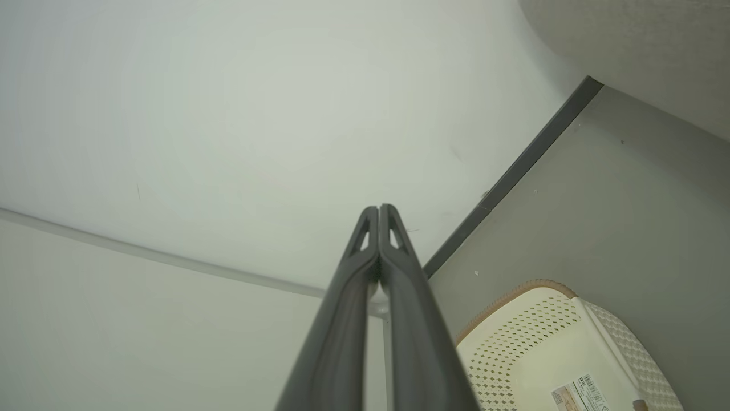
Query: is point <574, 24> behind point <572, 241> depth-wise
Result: No
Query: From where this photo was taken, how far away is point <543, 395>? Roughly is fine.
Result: About 465 millimeters
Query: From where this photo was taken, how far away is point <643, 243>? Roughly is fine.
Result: About 404 millimeters
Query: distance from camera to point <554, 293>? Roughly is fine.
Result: About 383 millimeters
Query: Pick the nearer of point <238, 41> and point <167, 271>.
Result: Point <238, 41>
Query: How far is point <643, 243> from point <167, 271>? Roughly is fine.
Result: About 1005 millimeters
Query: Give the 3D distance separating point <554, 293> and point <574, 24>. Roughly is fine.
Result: About 330 millimeters
